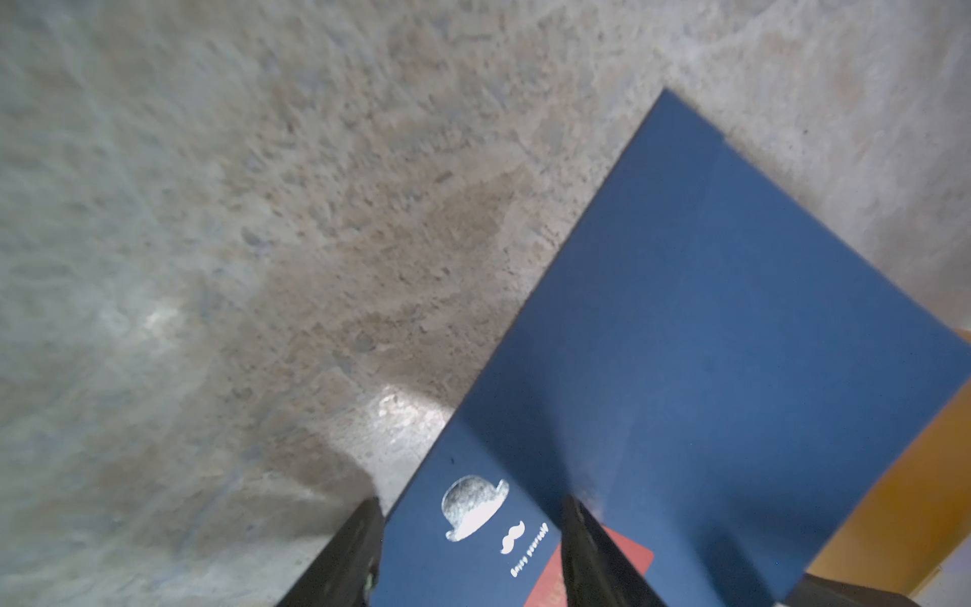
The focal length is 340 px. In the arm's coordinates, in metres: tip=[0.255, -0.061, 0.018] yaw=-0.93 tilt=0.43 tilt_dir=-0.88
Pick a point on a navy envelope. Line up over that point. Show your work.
Navy envelope: pixel (713, 376)
Spot straight below the gripper: (468, 491)
Offset right in the image ~ 0.075 m
Offset up in the image ~ 0.027 m
Image right, in the arm's axes = (cos(yaw), sin(yaw)) = (cos(-0.93), sin(-0.93)) = (0.598, -0.802)
Image up, in the arm's axes = (-sin(yaw), cos(yaw)) = (0.802, 0.598)
Move = offset right * image right + offset up * image up = 0.075 * (0.598, -0.802) + 0.027 * (0.802, 0.598) = (0.067, -0.044) m
Target = tip + move = (0.255, -0.061) + (0.067, -0.044) = (0.322, -0.105) m
Length of the move = sqrt(0.067**2 + (-0.044)**2) = 0.080 m
Lined up already (within 0.02 m)? 0.080 >= 0.02, so no
